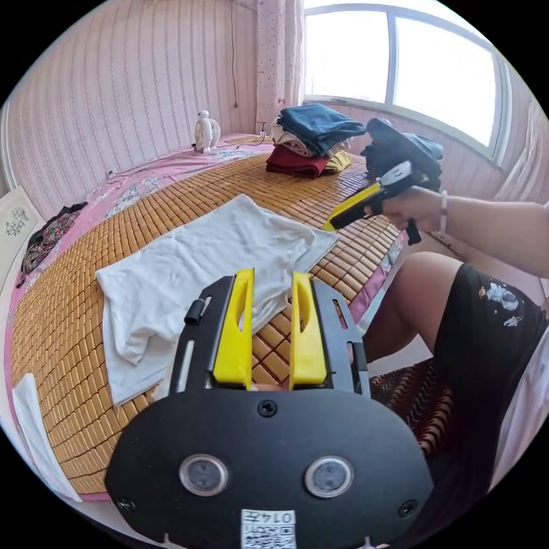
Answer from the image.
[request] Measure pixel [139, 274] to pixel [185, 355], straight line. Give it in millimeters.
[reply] 435mm
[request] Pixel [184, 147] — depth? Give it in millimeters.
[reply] 1456mm
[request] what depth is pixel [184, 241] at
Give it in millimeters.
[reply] 449mm
